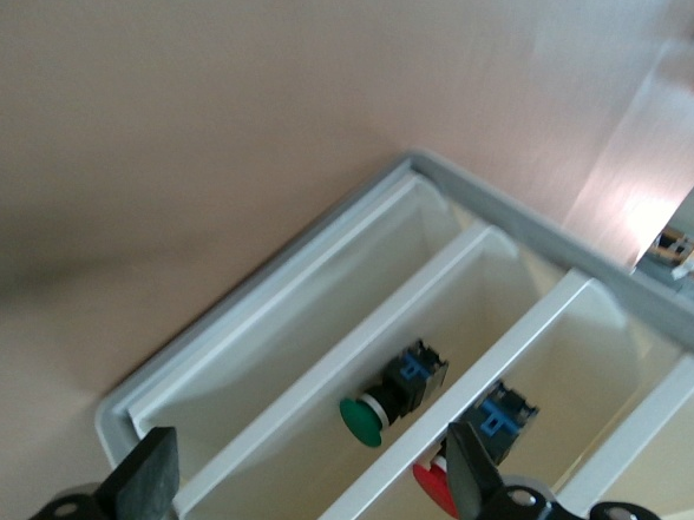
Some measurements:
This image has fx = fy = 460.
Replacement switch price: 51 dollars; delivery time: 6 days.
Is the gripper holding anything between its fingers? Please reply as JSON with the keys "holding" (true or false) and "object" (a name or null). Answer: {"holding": false, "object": null}
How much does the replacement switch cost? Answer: 51 dollars
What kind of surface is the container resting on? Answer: It is resting on a smooth, shiny surface that looks like brushed metal.
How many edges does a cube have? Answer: A cube has twelve edges.
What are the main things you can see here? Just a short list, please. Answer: Divided bin, two push buttons, black gripper fingers
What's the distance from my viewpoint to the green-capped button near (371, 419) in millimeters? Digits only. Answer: 301
